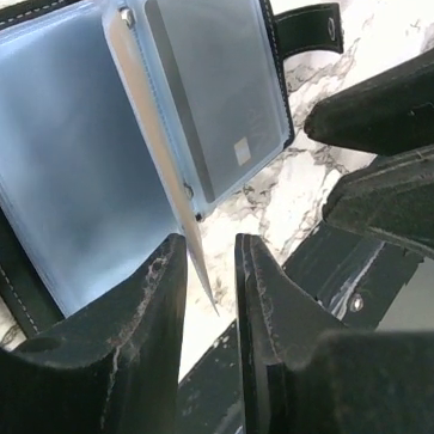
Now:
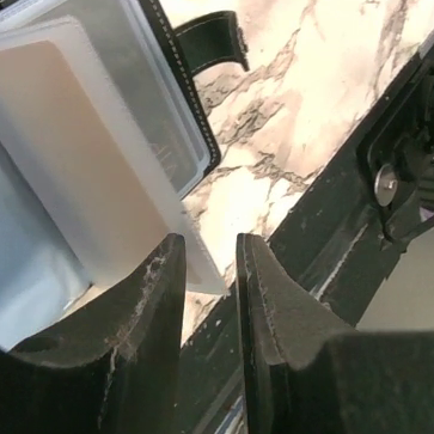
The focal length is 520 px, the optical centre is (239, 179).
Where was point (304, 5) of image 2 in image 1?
[365, 17]
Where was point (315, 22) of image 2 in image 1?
[371, 34]
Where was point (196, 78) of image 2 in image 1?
[285, 62]
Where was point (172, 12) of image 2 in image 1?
[271, 2]
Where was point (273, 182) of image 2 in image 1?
[327, 170]
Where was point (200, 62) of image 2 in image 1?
[292, 48]
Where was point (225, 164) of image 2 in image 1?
[295, 145]
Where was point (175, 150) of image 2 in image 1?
[267, 120]
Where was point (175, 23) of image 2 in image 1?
[277, 10]
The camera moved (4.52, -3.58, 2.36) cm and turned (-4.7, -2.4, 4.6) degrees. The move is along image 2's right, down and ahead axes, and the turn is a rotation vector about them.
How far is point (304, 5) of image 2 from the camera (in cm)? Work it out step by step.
In image 1: (365, 17)
Lens distortion: small
Corrected for the turn = (365, 17) rotated by (4.7, 2.4, -4.6) degrees = (377, -44)
Parallax in x = 377 - 304 = 73 px
Pixels from centre = 377 - 239 = 138 px
Depth = (focal length * move right - pixels from centre * move ahead) / parallax = (520 * 4.52 - 138 * 2.36) / 73 = (2350.4 - 325.68) / 73 = 2024.72 / 73 = 27.7 cm
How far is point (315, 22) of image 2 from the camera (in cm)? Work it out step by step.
In image 1: (371, 34)
Lens distortion: small
Corrected for the turn = (371, 34) rotated by (4.7, 2.4, -4.6) degrees = (384, -27)
Parallax in x = 384 - 315 = 69 px
Pixels from centre = 384 - 239 = 145 px
Depth = (focal length * move right - pixels from centre * move ahead) / parallax = (520 * 4.52 - 145 * 2.36) / 69 = (2350.4 - 342.2) / 69 = 2008.2 / 69 = 29.1 cm
